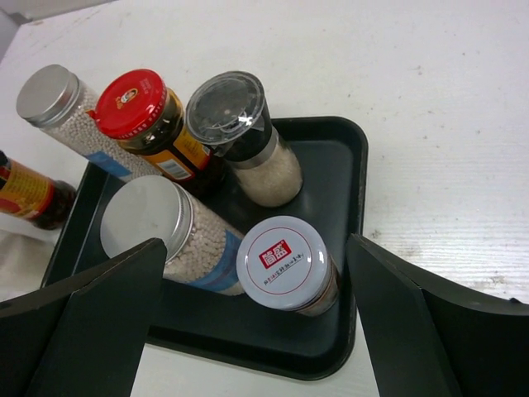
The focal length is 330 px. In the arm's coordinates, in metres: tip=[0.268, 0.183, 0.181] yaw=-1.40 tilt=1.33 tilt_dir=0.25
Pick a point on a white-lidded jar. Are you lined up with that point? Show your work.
White-lidded jar: pixel (287, 272)
Going straight down, the gripper lands at: (292, 275)
Offset right in the picture ≈ -0.004 m
Offset up in the picture ≈ 0.002 m
Picture right, in the arm's axes = (cos(yaw), sin(yaw)) = (cos(-1.40), sin(-1.40)) = (0.170, -0.985)
Picture up, in the arm's axes = (-sin(yaw), cos(yaw)) = (0.985, 0.170)
Move = offset right × picture right + offset up × picture up = -0.004 × (0.170, -0.985) + 0.002 × (0.985, 0.170) = (0.001, 0.004) m
New position = tip + move = (0.268, 0.183) + (0.001, 0.004) = (0.269, 0.187) m
Length of the move = √(0.001² + 0.004²) = 0.004 m
Lined up (within 0.02 m)? 0.004 < 0.02, so yes
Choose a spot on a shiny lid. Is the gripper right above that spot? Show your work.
Shiny lid: pixel (223, 109)
Going straight down, the gripper lands at: (292, 275)
Offset right in the picture ≈ -0.033 m
Offset up in the picture ≈ 0.109 m
Picture right, in the arm's axes = (cos(yaw), sin(yaw)) = (cos(-1.40), sin(-1.40)) = (0.170, -0.985)
Picture up, in the arm's axes = (-sin(yaw), cos(yaw)) = (0.985, 0.170)
Move = offset right × picture right + offset up × picture up = -0.033 × (0.170, -0.985) + 0.109 × (0.985, 0.170) = (0.102, 0.051) m
New position = tip + move = (0.268, 0.183) + (0.102, 0.051) = (0.370, 0.234) m
Length of the move = √(0.102² + 0.051²) = 0.114 m
Lined up (within 0.02 m)? 0.114 ≥ 0.02, so no
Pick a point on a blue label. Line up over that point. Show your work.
Blue label: pixel (100, 159)
Going straight down, the gripper lands at: (292, 275)
Offset right in the picture ≈ -0.198 m
Offset up in the picture ≈ 0.137 m
Picture right, in the arm's axes = (cos(yaw), sin(yaw)) = (cos(-1.40), sin(-1.40)) = (0.170, -0.985)
Picture up, in the arm's axes = (-sin(yaw), cos(yaw)) = (0.985, 0.170)
Move = offset right × picture right + offset up × picture up = -0.198 × (0.170, -0.985) + 0.137 × (0.985, 0.170) = (0.101, 0.218) m
New position = tip + move = (0.268, 0.183) + (0.101, 0.218) = (0.369, 0.401) m
Length of the move = √(0.101² + 0.218²) = 0.240 m
Lined up before moving (within 0.02 m)? 0.240 ≥ 0.02, so no
